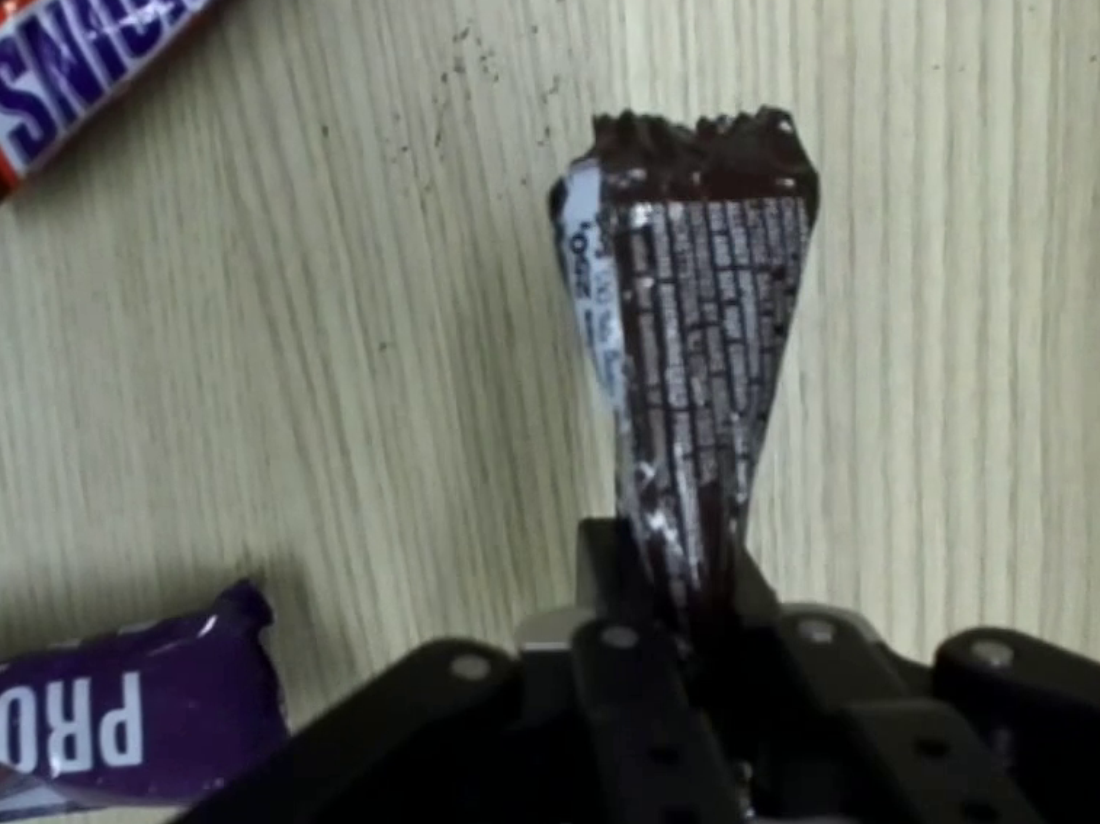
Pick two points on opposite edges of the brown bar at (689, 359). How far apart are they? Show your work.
Actual span ≈ 6.4 cm
Opposite edges: (682, 125), (698, 619)
Span in the image = √((698 − 682)² + (619 − 125)²) = 494 px
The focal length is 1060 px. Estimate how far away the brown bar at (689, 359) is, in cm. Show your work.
Distance from the camera = focal length × actual span ÷ span in the image = 1060 × 6.4 ÷ 494 = 13.7 cm
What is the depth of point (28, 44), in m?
0.178
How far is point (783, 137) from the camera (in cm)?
13.4
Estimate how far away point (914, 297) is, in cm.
21.4
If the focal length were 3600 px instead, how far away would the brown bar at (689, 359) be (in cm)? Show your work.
Distance from the camera = focal length × actual span ÷ span in the image = 3600 × 6.4 ÷ 494 = 46.6 cm
